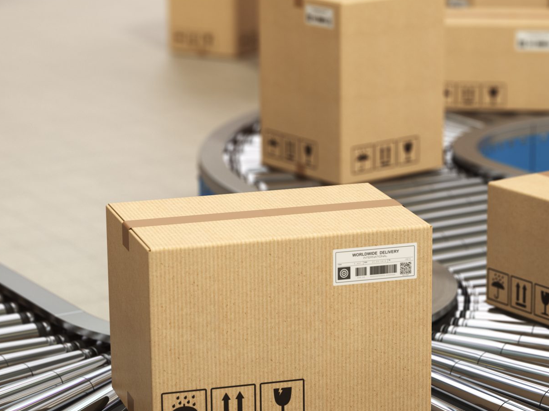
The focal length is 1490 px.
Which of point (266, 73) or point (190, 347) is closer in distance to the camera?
point (190, 347)

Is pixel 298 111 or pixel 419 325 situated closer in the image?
pixel 419 325

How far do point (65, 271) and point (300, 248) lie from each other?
270 cm

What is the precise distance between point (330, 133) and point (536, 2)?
3091mm

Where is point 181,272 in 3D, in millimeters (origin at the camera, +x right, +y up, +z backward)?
(-186, -135, -2971)

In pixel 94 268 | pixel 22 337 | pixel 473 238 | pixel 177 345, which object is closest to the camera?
pixel 177 345

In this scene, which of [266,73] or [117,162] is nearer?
[266,73]

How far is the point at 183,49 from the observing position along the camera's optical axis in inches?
378

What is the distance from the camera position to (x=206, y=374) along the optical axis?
121 inches

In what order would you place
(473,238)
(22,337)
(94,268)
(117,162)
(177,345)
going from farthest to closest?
(117,162) > (94,268) > (473,238) > (22,337) > (177,345)

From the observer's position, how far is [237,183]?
5.12 m

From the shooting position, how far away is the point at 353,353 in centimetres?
315

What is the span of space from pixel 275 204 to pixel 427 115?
199 centimetres

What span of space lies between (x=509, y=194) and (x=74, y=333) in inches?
46.5

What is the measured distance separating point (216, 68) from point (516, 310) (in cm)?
550

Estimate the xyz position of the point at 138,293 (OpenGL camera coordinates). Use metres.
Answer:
(-0.28, -0.18, -3.05)

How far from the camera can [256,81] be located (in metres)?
8.84

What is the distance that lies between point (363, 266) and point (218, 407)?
16.7 inches

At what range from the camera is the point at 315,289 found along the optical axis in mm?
3081

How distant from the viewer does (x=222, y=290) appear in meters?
3.02

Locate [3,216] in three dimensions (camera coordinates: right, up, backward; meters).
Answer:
(-1.16, -0.05, -6.36)

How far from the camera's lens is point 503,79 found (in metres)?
6.17

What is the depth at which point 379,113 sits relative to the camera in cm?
508
